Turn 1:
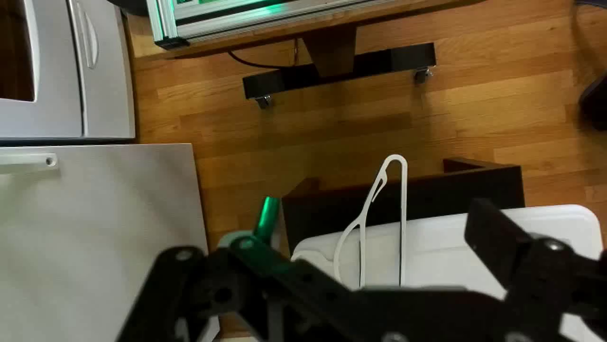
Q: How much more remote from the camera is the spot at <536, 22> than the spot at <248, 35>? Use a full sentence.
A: The distance from the camera to the spot at <536, 22> exceeds that to the spot at <248, 35> by 55.7 centimeters.
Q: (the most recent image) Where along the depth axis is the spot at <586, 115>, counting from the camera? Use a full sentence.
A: The camera sees the spot at <586, 115> at a depth of 113.3 centimeters.
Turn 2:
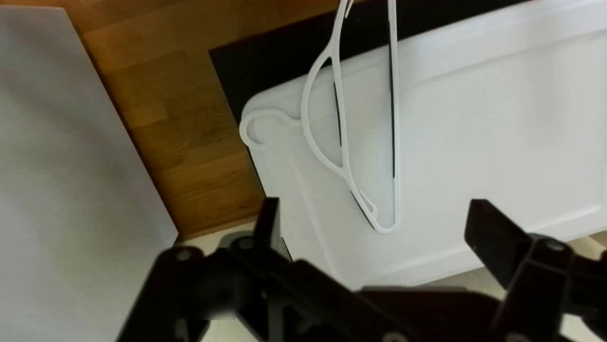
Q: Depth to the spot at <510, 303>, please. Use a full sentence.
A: The spot at <510, 303> has a depth from the camera of 7.9 centimeters.
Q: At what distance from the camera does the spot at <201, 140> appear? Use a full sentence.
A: Relative to the camera, the spot at <201, 140> sits at a depth of 111.3 centimeters.
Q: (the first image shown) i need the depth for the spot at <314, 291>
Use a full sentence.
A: Judging by eye, the spot at <314, 291> is 8.6 centimeters from the camera.
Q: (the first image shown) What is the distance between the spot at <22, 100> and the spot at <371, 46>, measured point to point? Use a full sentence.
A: The real-world distance between the spot at <22, 100> and the spot at <371, 46> is approximately 102.3 centimeters.
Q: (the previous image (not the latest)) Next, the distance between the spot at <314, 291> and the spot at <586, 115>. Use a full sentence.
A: The vector from the spot at <314, 291> to the spot at <586, 115> has a length of 140.4 centimeters.
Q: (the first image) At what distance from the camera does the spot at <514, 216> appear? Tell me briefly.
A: The depth of the spot at <514, 216> is 63.1 centimeters.
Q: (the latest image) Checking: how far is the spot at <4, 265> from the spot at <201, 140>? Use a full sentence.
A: A straight line from the spot at <4, 265> to the spot at <201, 140> would be 61.9 centimeters long.
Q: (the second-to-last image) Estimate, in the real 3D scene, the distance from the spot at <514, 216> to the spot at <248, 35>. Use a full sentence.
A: A string stretched from the spot at <514, 216> to the spot at <248, 35> would measure 56.4 centimeters.
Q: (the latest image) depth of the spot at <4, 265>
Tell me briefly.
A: The scene depth at the spot at <4, 265> is 57.4 centimeters.
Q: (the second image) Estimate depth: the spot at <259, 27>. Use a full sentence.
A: The picture puts the spot at <259, 27> at a depth of 98.5 centimeters.
